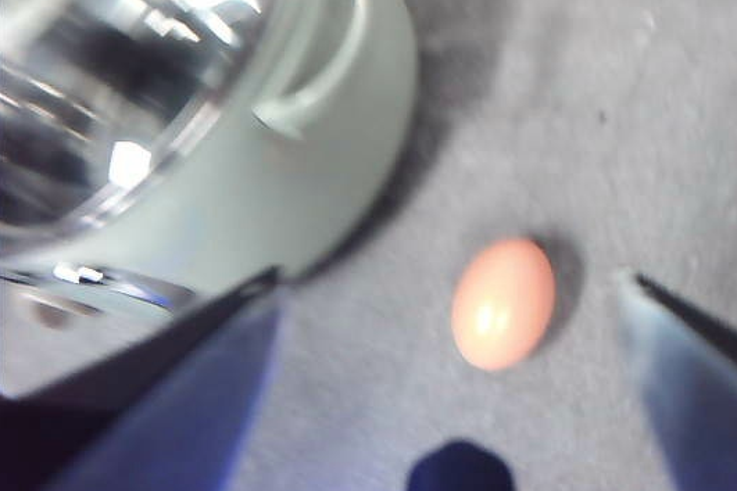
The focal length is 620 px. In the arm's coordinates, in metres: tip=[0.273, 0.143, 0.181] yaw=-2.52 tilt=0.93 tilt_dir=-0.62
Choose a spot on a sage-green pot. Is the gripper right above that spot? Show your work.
Sage-green pot: pixel (321, 113)
Where the gripper would land: (598, 392)
Offset right in the picture ≈ -0.086 m
Offset up in the picture ≈ 0.100 m
Picture right, in the arm's axes = (cos(yaw), sin(yaw)) = (cos(-2.52), sin(-2.52)) = (-0.813, -0.582)
Picture up, in the arm's axes = (-sin(yaw), cos(yaw)) = (0.582, -0.813)
Move = offset right × picture right + offset up × picture up = -0.086 × (-0.813, -0.582) + 0.100 × (0.582, -0.813) = (0.128, -0.031) m
Target = tip + move = (0.273, 0.143) + (0.128, -0.031) = (0.401, 0.112) m
Distance to move = √(0.128² + (-0.031)²) = 0.132 m
Lined up (within 0.02 m)? 0.132 ≥ 0.02, so no
